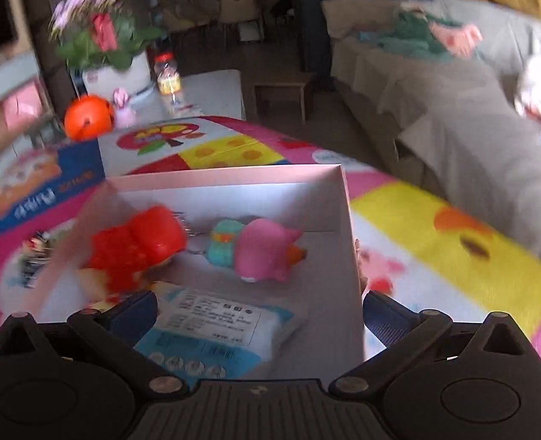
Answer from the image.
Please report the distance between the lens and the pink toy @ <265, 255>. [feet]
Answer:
0.7
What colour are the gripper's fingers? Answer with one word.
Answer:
Black
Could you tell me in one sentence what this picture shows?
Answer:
A black two-fingered gripper is held over an open box containing a few colourful items, which sits on a brightly patterned cloth with a grey sofa behind it.
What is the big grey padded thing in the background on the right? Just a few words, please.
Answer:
A grey sofa
